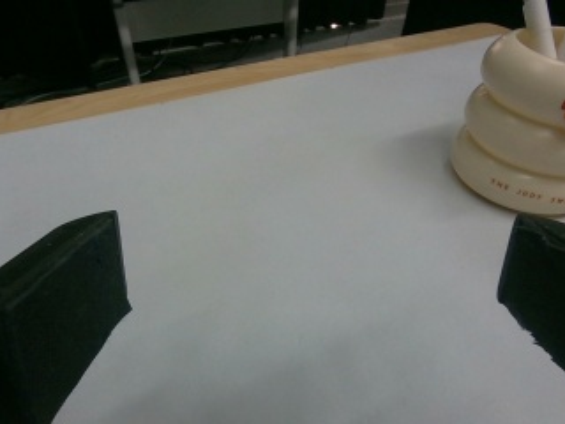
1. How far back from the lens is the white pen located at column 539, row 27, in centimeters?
~23.7 centimeters
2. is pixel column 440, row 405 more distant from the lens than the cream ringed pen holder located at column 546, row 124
no
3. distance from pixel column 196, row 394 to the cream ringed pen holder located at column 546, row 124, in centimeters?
~23.9 centimeters
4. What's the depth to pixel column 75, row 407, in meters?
~0.164 meters
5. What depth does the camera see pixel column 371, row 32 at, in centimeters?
~241.9 centimeters
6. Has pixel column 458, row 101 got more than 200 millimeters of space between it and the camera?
yes
